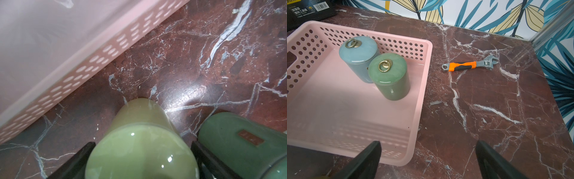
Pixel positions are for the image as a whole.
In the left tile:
**Question:** What is the distance between the camera and the dark green tea canister seen at (232, 139)?
**Answer:** Approximately 110 mm

**Question:** I'd like the distance from the camera to the marble tabletop seen at (194, 62).
**Answer:** Approximately 145 mm

**Question:** Report the depth value at pixel (31, 15).
**Answer:** Approximately 128 mm

**Question:** Depth to pixel (152, 94), please.
**Answer:** Approximately 150 mm

**Question:** which is deeper pixel (229, 168) or pixel (202, 14)
**Answer:** Pixel (202, 14)

**Question:** Is pixel (176, 84) less than 90 mm out from the lens? True or false?
**Answer:** False

